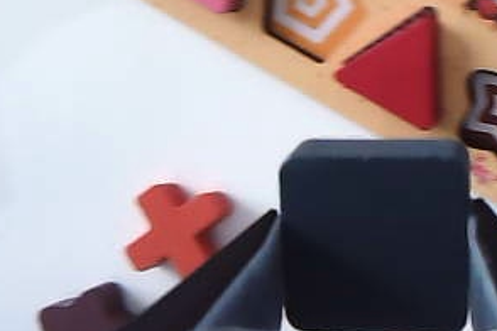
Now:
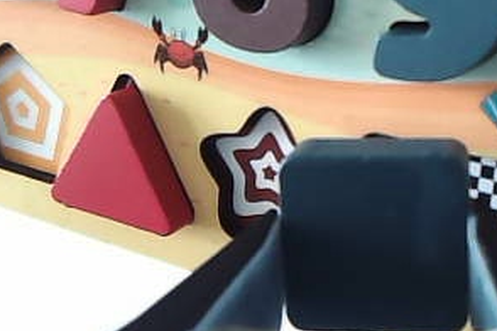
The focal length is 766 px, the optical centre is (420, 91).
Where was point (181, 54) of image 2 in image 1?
[487, 9]
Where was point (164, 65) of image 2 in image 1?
[470, 11]
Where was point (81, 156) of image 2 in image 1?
[375, 53]
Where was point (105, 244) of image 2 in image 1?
[347, 117]
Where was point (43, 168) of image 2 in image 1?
[306, 46]
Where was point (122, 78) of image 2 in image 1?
[427, 9]
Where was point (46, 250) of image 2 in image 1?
[290, 108]
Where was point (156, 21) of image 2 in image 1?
out of view
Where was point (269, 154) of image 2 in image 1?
out of view
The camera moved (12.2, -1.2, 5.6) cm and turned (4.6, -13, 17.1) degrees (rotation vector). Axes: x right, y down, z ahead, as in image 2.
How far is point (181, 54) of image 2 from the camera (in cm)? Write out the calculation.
Same point in image 1: (487, 9)
Lens distortion: small
Corrected for the turn = (487, 9) rotated by (-4.6, 13, -17.1) degrees = (646, 25)
Shift in x = 646 - 181 = 465 px
Pixels from centre = 646 - 420 = 226 px
Depth = (focal length * move right - pixels from centre * move ahead) / shift = (766 * 12.2 - 226 * 5.6) / 465 = (9345.2 - 1265.6) / 465 = 8079.6 / 465 = 17.4 cm
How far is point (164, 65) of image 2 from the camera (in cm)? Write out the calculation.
Same point in image 1: (470, 11)
Lens distortion: small
Corrected for the turn = (470, 11) rotated by (-4.6, 13, -17.1) degrees = (629, 32)
Shift in x = 629 - 164 = 465 px
Pixels from centre = 629 - 420 = 209 px
Depth = (focal length * move right - pixels from centre * move ahead) / shift = (766 * 12.2 - 209 * 5.6) / 465 = (9345.2 - 1170.4) / 465 = 8174.8 / 465 = 17.6 cm
